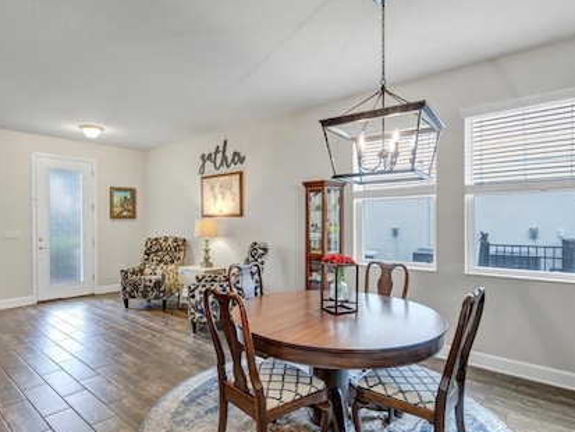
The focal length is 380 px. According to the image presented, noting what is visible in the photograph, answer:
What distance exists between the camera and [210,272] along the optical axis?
5285mm

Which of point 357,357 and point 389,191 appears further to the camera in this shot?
point 389,191

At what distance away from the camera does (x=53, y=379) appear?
2922 mm

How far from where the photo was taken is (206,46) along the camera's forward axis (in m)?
3.03

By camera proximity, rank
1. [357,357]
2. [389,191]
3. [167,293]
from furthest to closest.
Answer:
[167,293] > [389,191] > [357,357]

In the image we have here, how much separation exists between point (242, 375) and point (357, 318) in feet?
2.56

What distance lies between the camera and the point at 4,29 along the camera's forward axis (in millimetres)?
2639

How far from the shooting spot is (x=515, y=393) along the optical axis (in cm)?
292

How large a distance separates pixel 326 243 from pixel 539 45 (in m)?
2.50

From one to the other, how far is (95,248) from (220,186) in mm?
2620

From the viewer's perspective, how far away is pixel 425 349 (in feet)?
6.06

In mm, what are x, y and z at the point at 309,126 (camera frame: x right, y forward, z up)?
(251, 4651, 1084)

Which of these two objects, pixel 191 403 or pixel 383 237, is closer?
pixel 191 403

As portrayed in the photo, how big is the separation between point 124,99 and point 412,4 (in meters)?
3.16

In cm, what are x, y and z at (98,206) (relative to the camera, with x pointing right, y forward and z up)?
(-333, 638, 15)

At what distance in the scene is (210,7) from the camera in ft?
8.15

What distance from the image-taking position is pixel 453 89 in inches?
143

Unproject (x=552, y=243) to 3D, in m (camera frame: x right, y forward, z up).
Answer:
(2.15, 3.24, -0.23)

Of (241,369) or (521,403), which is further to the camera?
(521,403)

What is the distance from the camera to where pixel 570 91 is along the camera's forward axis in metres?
3.09

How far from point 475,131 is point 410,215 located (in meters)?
0.96

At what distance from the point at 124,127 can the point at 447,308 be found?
15.7ft

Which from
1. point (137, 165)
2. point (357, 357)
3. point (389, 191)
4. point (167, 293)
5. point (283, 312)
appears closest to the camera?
point (357, 357)
